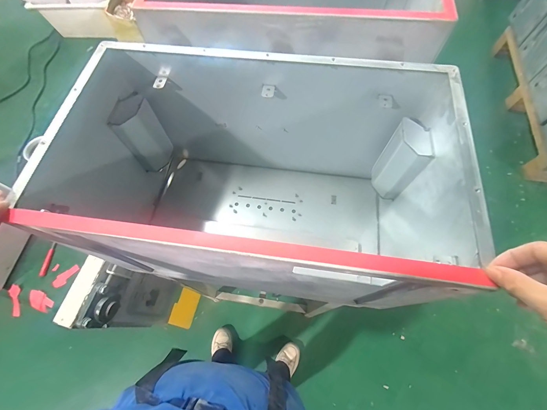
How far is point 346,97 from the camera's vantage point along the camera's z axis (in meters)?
0.454

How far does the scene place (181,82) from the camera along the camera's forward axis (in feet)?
1.549

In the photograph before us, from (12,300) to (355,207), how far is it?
791mm

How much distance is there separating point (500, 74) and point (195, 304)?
2.355m

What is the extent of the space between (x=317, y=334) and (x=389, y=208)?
83.6 centimetres

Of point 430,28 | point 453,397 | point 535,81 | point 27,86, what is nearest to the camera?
point 430,28

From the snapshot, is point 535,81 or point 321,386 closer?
point 321,386

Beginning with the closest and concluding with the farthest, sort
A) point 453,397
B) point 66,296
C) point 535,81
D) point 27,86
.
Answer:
point 66,296 → point 27,86 → point 453,397 → point 535,81

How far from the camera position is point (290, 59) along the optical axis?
39.8 cm

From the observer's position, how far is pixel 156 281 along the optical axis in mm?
770

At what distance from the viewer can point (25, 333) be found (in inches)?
22.73

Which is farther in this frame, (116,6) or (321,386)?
(321,386)

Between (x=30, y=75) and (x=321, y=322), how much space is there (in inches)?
55.88

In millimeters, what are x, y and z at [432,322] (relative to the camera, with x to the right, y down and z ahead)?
(695, 518, 1158)

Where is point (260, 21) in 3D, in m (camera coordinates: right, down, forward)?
(-0.022, -0.305, 0.443)

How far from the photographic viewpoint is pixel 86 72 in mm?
383

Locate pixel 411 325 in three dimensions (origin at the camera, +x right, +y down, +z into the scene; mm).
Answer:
(609, 535, 1166)

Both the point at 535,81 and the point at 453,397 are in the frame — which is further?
the point at 535,81

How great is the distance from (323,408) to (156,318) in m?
0.786

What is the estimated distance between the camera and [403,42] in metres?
0.445

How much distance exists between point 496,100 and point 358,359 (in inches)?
70.02

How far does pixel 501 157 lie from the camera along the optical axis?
149.9 cm

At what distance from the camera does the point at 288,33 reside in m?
0.457
